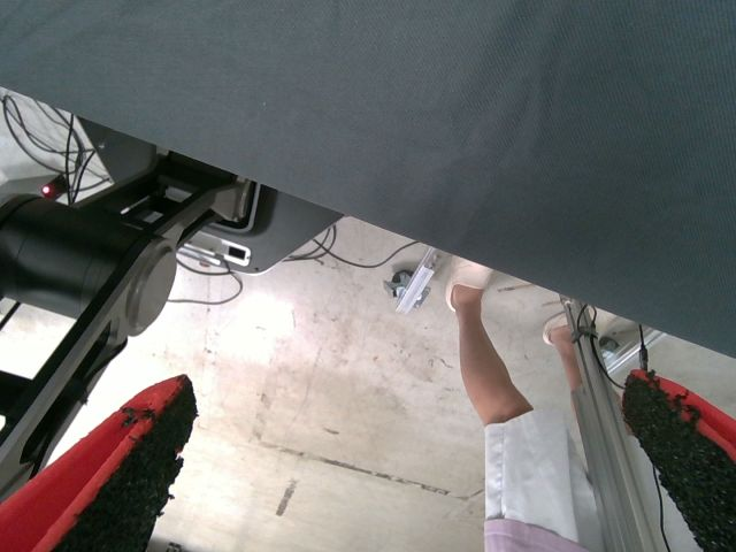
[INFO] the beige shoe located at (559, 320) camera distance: 147.8 centimetres
